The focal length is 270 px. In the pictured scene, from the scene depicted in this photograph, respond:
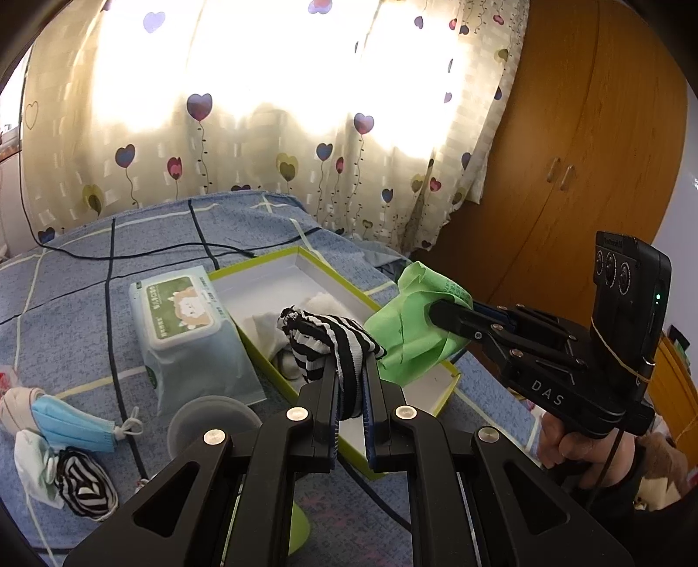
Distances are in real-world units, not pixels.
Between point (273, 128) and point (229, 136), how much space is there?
0.12 metres

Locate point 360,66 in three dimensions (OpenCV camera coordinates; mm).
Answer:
(33, -574, 499)

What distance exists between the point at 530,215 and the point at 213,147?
962mm

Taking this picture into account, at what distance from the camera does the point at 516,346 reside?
0.428 ft

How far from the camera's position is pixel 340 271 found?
16.60 inches

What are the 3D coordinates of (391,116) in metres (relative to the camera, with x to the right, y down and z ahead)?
(0.129, -0.504, 0.642)

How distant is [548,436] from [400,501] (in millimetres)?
137

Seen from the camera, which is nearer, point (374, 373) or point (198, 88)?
point (374, 373)

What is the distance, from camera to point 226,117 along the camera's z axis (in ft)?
1.39

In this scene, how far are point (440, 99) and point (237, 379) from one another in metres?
0.91

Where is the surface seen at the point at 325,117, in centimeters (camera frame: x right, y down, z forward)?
(-5.2, -41.8, 54.1)

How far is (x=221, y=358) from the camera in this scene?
0.633ft

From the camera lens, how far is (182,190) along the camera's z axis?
46.3 cm

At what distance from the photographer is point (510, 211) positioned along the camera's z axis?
2.611 feet

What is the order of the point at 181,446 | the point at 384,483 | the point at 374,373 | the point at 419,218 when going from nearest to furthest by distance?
the point at 374,373 → the point at 181,446 → the point at 384,483 → the point at 419,218

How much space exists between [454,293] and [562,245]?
0.83 m

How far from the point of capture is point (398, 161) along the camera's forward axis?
29.30 inches

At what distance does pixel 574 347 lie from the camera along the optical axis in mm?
131

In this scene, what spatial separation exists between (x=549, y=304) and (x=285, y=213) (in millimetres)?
902

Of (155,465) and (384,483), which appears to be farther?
(384,483)

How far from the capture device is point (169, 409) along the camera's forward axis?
15.9 centimetres

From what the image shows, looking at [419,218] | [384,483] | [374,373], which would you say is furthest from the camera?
[419,218]
